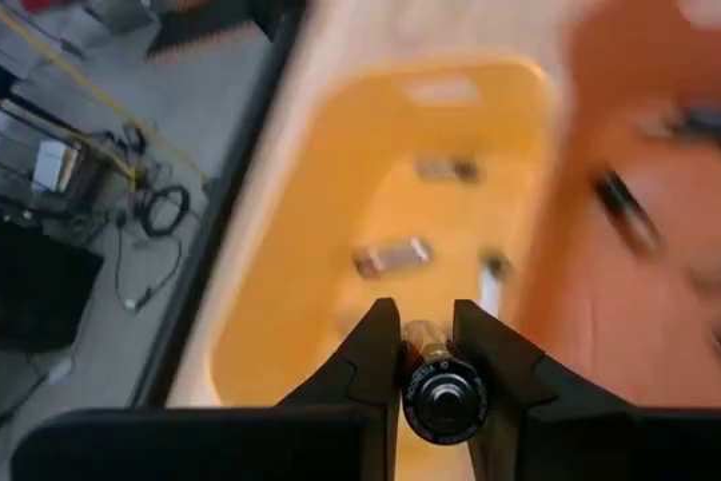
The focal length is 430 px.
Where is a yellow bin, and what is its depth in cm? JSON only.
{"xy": [363, 201], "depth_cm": 29.8}
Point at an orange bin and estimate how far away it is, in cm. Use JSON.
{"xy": [670, 201], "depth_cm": 21.6}
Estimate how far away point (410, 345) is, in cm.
8.2
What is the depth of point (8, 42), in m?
3.699
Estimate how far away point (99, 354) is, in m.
1.909
